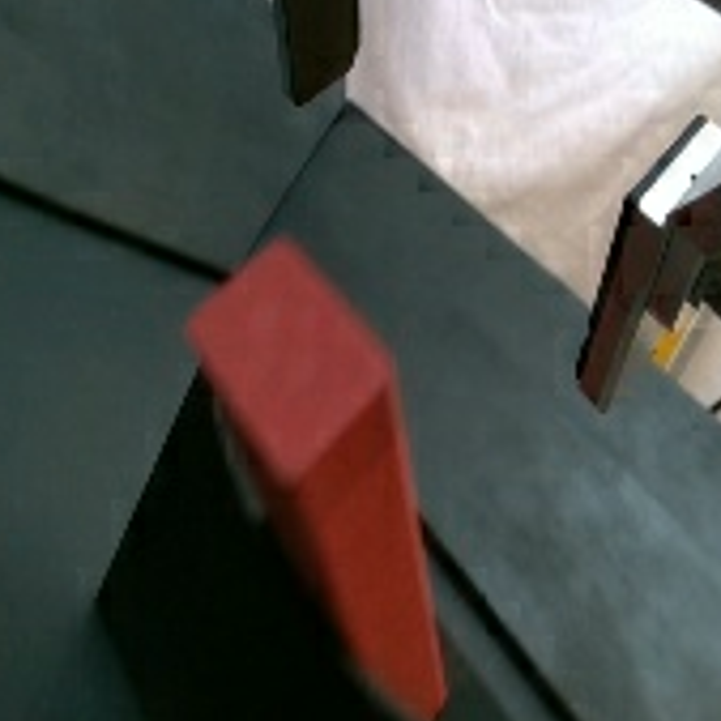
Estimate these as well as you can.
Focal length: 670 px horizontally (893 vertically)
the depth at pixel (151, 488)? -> Somewhere near 8.3 in.
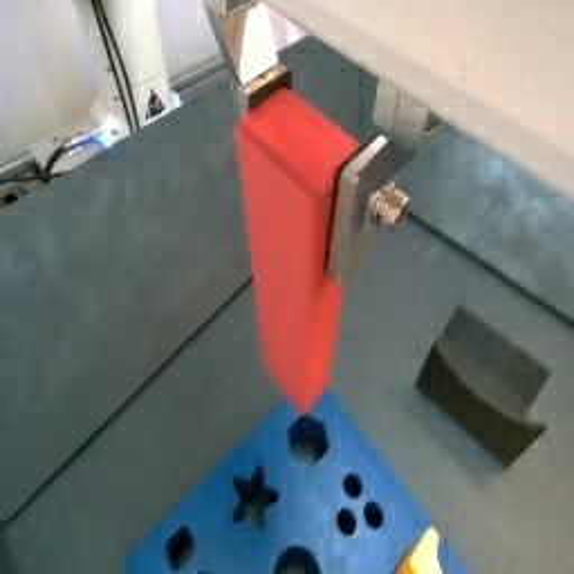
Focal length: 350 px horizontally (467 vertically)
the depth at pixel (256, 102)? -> Somewhere near 5.0 in.
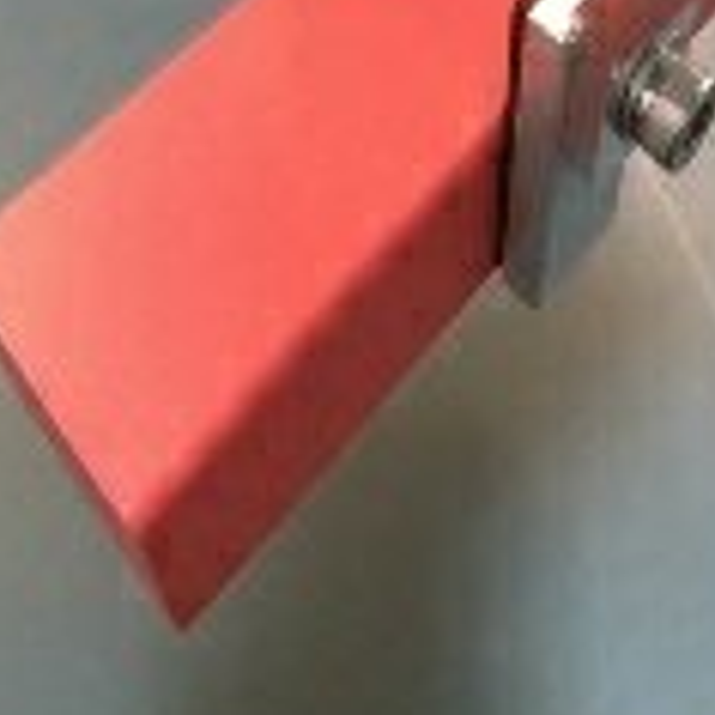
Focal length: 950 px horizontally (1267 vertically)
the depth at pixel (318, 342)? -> Somewhere near 4.5 in.
